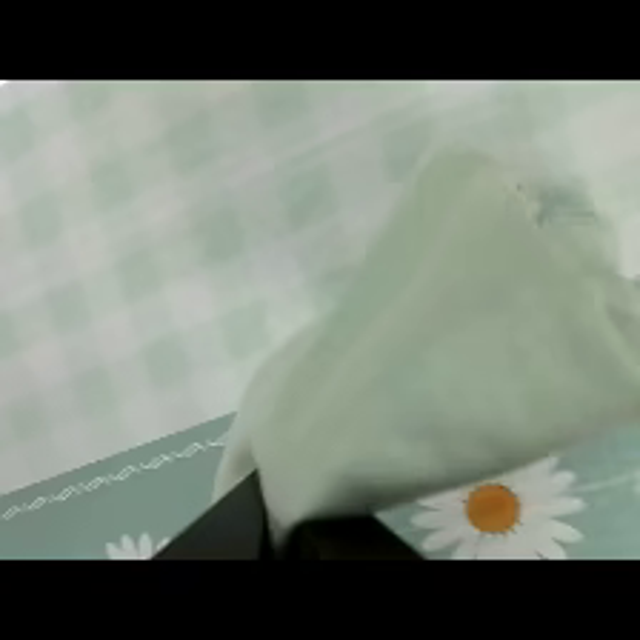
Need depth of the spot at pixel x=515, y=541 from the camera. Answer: The depth is 494mm.
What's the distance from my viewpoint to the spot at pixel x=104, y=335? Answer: 598mm from the camera.
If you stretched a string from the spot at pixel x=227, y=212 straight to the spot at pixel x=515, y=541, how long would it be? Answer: Roughly 343mm in a straight line.
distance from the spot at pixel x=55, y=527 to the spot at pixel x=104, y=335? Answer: Somewhere around 200mm.
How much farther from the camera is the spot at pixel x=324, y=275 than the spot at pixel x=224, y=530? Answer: 376mm, approximately.
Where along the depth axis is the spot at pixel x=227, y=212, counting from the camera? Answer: Around 541mm.
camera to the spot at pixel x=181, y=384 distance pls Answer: That's 579mm.
